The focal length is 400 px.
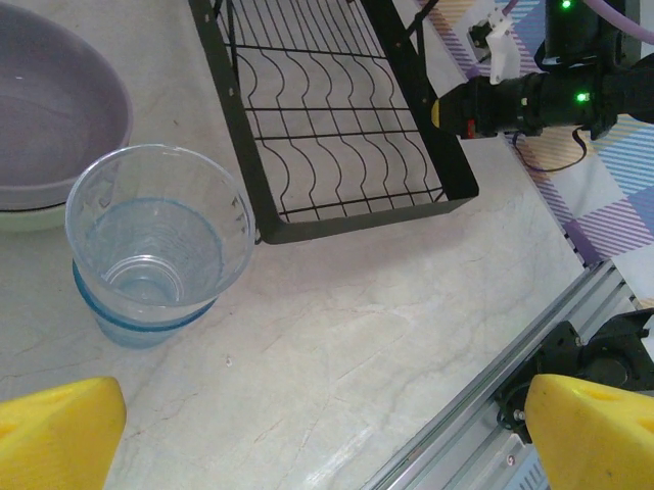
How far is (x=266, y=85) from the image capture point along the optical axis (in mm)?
499

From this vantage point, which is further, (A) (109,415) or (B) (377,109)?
(B) (377,109)

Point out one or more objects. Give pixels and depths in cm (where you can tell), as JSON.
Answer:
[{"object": "tumbler", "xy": [154, 240]}, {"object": "pale green bowl", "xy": [31, 216], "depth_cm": 27.3}]

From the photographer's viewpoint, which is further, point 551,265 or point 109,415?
point 551,265

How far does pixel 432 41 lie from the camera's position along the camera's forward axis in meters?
0.713

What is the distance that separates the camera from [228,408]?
1.139 ft

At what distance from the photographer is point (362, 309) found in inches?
17.50

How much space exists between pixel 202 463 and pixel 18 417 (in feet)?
0.968

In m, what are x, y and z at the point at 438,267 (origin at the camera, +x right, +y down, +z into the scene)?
(0.152, 0.028, 0.519)

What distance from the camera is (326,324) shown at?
419mm

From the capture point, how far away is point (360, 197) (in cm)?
50.1

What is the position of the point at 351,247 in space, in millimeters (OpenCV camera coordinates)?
(35, 1, 467)

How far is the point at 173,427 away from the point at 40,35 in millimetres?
320

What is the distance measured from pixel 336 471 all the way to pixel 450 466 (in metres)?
0.136

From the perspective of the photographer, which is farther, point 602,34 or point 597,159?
point 597,159

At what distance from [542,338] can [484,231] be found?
168mm

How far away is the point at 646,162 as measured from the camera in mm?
627

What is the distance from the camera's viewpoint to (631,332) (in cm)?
41.2
